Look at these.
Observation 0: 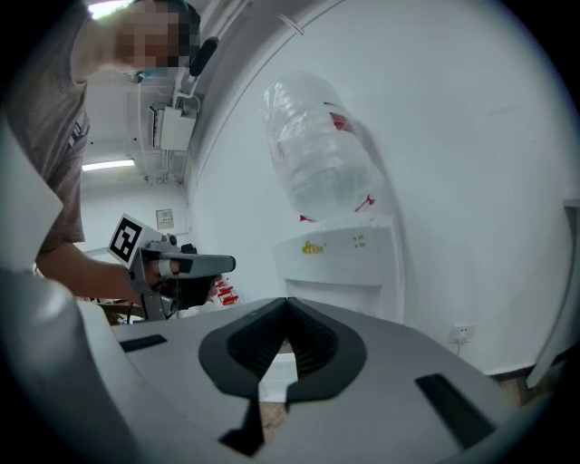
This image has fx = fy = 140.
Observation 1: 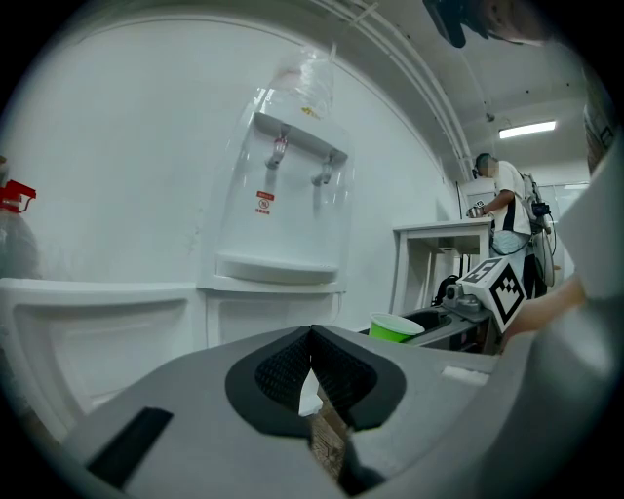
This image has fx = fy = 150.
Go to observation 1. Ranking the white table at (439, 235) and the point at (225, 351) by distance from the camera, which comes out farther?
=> white table at (439, 235)
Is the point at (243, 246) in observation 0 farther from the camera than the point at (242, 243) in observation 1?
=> Yes
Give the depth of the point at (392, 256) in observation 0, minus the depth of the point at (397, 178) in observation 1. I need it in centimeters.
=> -87.0
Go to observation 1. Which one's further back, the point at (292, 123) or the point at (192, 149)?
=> point at (192, 149)
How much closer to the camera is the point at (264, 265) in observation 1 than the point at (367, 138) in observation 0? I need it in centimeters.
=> 18.8
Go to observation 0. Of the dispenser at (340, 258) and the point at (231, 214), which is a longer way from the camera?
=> point at (231, 214)
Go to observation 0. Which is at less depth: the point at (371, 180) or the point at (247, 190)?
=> point at (371, 180)
